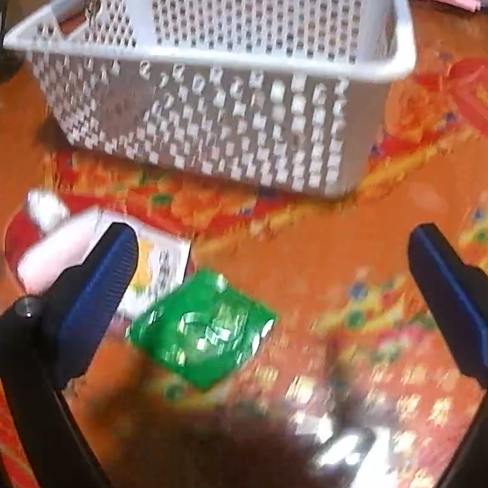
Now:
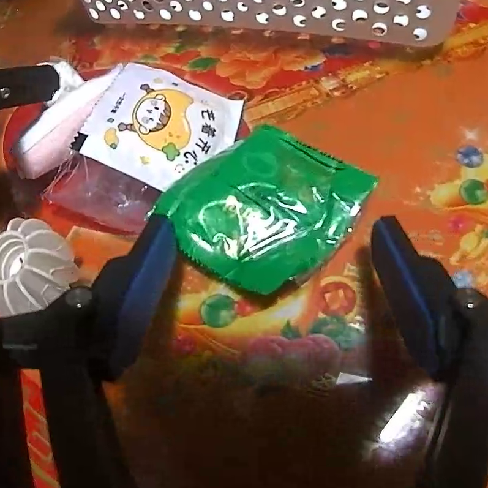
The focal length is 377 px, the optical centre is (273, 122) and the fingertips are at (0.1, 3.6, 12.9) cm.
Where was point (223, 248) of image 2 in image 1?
[174, 358]
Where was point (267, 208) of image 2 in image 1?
[203, 334]
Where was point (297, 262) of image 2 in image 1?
[222, 369]
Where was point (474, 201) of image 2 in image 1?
[353, 327]
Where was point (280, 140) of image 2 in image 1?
[214, 282]
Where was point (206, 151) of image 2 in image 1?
[163, 287]
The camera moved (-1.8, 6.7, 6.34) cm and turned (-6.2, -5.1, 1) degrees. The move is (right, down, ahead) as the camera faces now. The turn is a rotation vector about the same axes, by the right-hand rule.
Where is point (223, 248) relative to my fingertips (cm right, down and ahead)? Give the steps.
Same point in image 1: (174, 358)
Lens distortion: too large to triangulate
Depth ≈ 12.8 cm
Right of the camera ≈ -1.8 cm
Down from the camera ≈ 4.5 cm
Offset = (right, down, depth) - fingertips = (-1.8, 4.5, 12.8) - (0.1, 3.6, 12.9) = (-1.9, 0.9, -0.1) cm
Between the fingers? yes
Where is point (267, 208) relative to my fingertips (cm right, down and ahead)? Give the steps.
Same point in image 1: (203, 334)
Lens distortion: too large to triangulate
Depth ≈ 13.6 cm
Right of the camera = (x - centre x) · depth / focal length = (267 - 273) · 13.6 / 377 = -0.2 cm
Down from the camera = (y - centre y) · depth / focal length = (208 - 122) · 13.6 / 377 = 3.1 cm
Offset = (right, down, depth) - fingertips = (-0.2, 3.1, 13.6) - (0.1, 3.6, 12.9) = (-0.3, -0.5, 0.7) cm
Between the fingers? maybe
